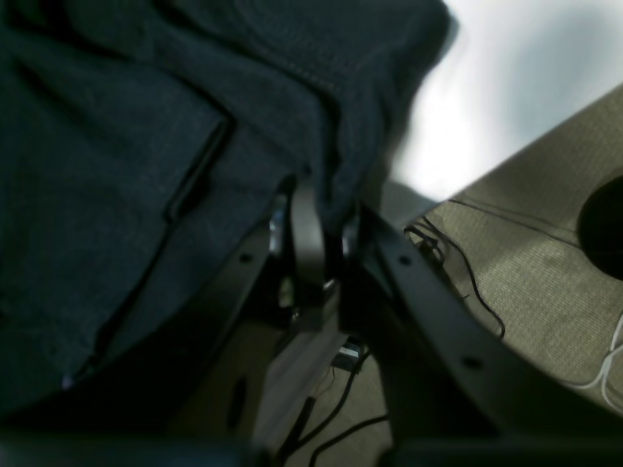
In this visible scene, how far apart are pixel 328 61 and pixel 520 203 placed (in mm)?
835

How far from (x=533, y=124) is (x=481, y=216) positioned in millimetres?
817

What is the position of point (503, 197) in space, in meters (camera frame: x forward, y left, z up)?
(0.807, -0.444, 0.083)

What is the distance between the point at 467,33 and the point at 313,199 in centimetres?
6.0

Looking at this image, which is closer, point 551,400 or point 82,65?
point 551,400

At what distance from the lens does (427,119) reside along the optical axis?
0.332ft

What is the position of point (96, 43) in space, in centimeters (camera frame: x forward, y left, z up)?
(14.1, 8.4, 7.4)

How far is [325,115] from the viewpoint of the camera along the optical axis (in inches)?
4.20

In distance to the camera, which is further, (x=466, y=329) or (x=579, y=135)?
(x=579, y=135)

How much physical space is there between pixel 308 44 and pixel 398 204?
0.185ft

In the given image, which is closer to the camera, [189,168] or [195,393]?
[195,393]

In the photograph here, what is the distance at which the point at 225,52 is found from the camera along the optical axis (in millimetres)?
118

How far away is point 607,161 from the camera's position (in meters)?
0.714

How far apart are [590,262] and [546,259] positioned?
0.085 meters

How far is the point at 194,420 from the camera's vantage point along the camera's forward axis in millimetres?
52

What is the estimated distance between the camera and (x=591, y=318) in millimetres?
786

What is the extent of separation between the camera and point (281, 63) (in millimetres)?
112

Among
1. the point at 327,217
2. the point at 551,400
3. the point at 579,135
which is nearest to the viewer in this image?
the point at 551,400

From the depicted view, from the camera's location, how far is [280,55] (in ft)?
0.368

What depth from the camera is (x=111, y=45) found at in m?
0.139

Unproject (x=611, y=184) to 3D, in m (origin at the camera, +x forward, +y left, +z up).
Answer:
(0.717, -0.629, 0.103)

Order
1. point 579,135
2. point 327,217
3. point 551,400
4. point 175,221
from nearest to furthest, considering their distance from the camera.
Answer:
point 551,400 → point 327,217 → point 175,221 → point 579,135
